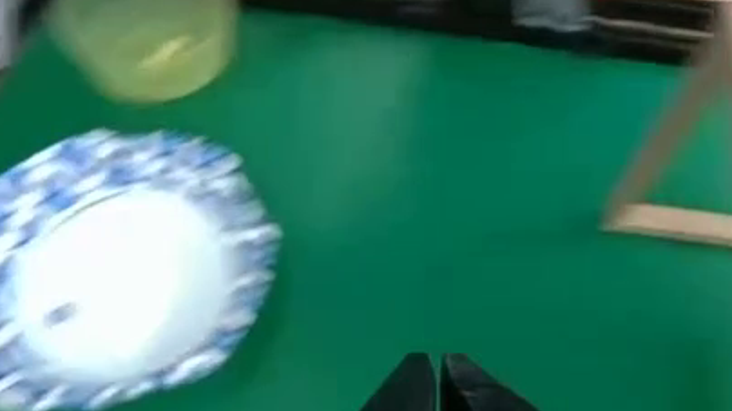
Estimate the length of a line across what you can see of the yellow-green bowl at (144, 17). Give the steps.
Real size ≈ 12.2 cm
Edge pixels: (55, 31), (234, 31)
Apparent size = 234 - 55 = 179 px
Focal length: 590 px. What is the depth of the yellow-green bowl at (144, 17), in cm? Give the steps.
Distance from the camera = focal length · real size / apparent size = 590 · 12.2 / 179 = 40.2 cm
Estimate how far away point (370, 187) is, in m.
0.405
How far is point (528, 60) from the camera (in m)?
0.474
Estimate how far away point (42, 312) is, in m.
0.339
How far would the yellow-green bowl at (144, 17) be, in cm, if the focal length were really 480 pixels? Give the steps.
Distance from the camera = focal length · real size / apparent size = 480 · 12.2 / 179 = 32.7 cm
